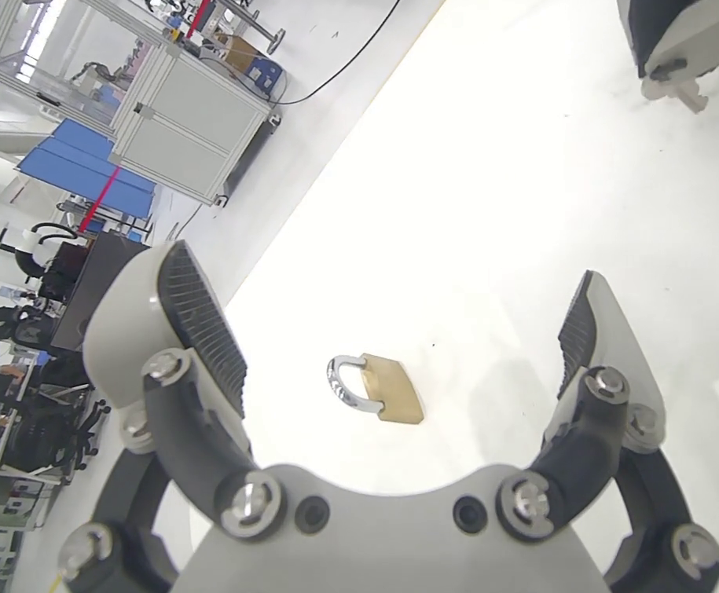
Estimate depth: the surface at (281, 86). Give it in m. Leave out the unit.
3.165

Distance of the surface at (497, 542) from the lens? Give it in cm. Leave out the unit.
6.0

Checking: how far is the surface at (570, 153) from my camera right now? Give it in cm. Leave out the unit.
20.6

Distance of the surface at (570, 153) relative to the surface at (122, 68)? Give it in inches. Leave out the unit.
134.2

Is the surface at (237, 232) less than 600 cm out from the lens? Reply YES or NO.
YES

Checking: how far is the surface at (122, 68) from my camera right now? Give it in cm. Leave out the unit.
262.3

